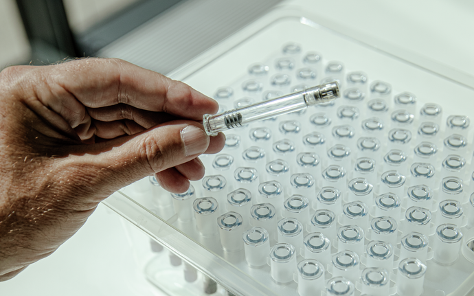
**Please work out how wide the prefilled syringe located at column 270, row 108 is.**
0.9cm

**How long is the prefilled syringe located at column 270, row 108, as best you can tell?**
7.3cm

**How far away does the prefilled syringe located at column 270, row 108 sit from the point where this was shot?**
42.6cm

